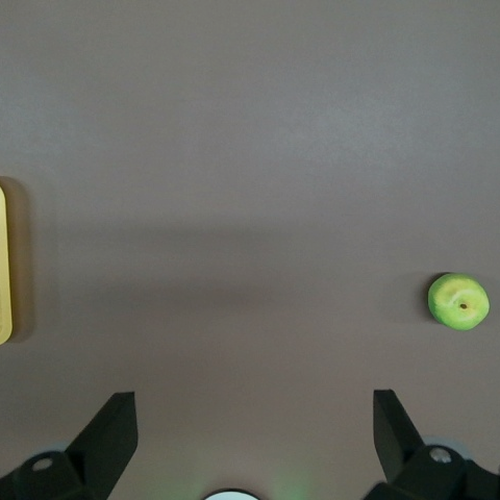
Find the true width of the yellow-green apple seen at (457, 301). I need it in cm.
about 8.4 cm
